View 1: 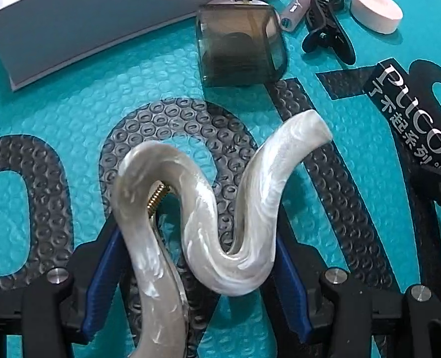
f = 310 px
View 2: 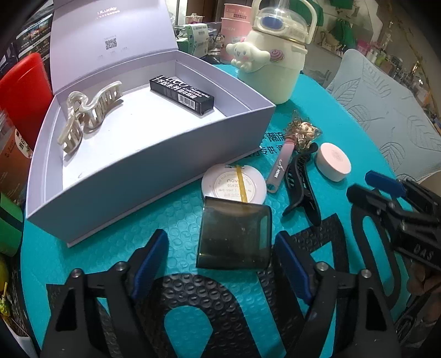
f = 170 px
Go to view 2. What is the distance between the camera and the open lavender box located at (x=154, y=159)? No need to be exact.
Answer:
0.10 m
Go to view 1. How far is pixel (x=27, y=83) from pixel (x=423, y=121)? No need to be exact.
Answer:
0.24 m
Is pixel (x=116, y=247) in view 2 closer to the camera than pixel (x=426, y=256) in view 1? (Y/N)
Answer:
Y
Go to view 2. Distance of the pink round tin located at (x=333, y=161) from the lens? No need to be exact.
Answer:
0.16 m
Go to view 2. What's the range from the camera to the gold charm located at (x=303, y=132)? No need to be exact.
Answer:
0.16 m
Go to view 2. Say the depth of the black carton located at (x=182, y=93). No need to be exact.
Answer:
0.19 m
